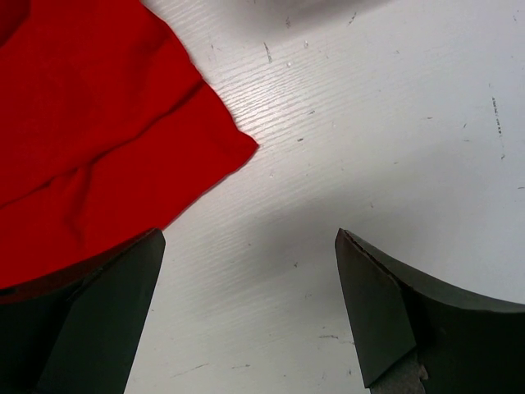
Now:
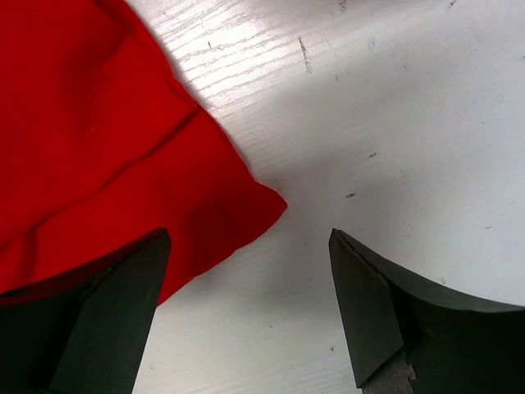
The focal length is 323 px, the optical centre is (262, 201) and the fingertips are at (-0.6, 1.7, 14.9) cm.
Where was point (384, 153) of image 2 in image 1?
[319, 111]
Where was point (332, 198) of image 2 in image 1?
[289, 141]
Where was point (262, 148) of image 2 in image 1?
[241, 109]
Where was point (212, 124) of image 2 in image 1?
[211, 92]
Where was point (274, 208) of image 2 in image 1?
[250, 148]
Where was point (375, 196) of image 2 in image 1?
[317, 140]
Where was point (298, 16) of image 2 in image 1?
[263, 31]
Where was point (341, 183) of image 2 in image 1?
[294, 131]
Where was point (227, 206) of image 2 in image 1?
[219, 146]
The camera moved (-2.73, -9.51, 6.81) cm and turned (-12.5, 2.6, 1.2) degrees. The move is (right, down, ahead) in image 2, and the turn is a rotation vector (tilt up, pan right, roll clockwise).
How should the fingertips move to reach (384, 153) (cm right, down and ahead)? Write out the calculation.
Match in image 1: (319, 111)
Lens distortion: small
Corrected for the turn = (319, 111) rotated by (12.5, -2.6, -1.2) degrees = (306, 29)
Disparity in y = 29 - 153 = -124 px
Pixels from centre = 29 - 201 = -172 px
Depth = (focal length * move down - pixels from centre * move ahead) / disparity = (323 * (-9.51) - (-172) * 6.81) / (-124) = (-3071.73 - (-1171.32)) / (-124) = -1900.41 / (-124) = 15.3 cm
Right of the camera = (x - centre x) * depth / focal length = (384 - 262) * 15.3 / 323 = 5.8 cm
Down from the camera = (y - centre y) * depth / focal length = (153 - 201) * 15.3 / 323 = -2.3 cm
Offset = (right, down, depth) - fingertips = (5.8, -2.3, 15.3) - (-0.6, 1.7, 14.9) = (6.4, -4.0, 0.4) cm
Between the fingers? no
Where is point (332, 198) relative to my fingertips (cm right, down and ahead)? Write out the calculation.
Match in image 1: (289, 141)
Lens distortion: small
Corrected for the turn = (289, 141) rotated by (12.5, -2.6, -1.2) degrees = (273, 64)
Disparity in y = 64 - 198 = -134 px
Pixels from centre = 64 - 201 = -137 px
Depth = (focal length * move down - pixels from centre * move ahead) / disparity = (323 * (-9.51) - (-137) * 6.81) / (-134) = (-3071.73 - (-932.97)) / (-134) = -2138.76 / (-134) = 16.0 cm
Right of the camera = (x - centre x) * depth / focal length = (332 - 262) * 16.0 / 323 = 3.5 cm
Down from the camera = (y - centre y) * depth / focal length = (198 - 201) * 16.0 / 323 = -0.1 cm
Offset = (right, down, depth) - fingertips = (3.5, -0.1, 16.0) - (-0.6, 1.7, 14.9) = (4.1, -1.8, 1.1) cm
Between the fingers? no
